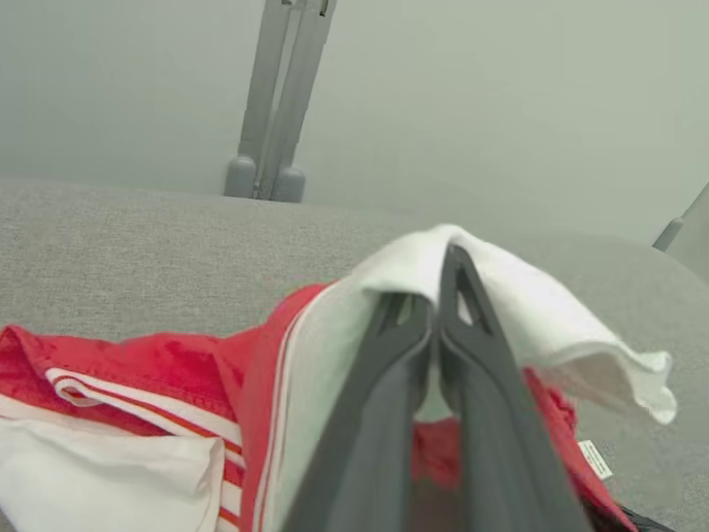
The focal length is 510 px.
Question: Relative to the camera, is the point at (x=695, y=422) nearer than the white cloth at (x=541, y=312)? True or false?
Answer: false

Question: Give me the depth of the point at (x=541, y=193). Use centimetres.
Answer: 92.1 cm

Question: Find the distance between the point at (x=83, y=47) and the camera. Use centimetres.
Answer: 59.6 cm

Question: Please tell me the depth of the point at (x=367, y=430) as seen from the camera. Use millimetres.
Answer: 64 mm

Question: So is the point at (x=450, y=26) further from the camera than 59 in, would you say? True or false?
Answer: false

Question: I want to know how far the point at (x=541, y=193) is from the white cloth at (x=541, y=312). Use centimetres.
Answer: 89.5 cm

